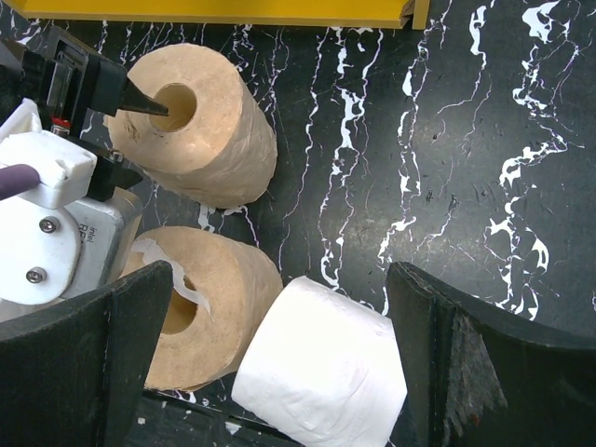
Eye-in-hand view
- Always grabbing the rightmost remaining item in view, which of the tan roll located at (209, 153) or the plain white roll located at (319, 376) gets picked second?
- The tan roll
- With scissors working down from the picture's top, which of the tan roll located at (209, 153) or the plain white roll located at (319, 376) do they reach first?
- The tan roll
